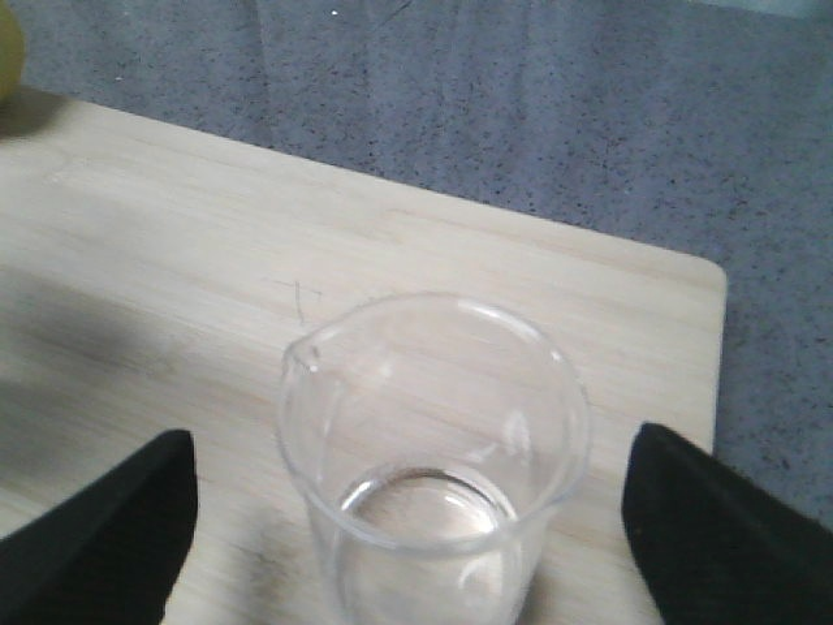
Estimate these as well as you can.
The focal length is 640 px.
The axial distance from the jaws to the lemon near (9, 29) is 0.179 meters.
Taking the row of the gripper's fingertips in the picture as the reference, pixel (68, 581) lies below it.
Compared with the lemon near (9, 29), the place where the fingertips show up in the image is lower.
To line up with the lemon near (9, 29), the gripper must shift left.
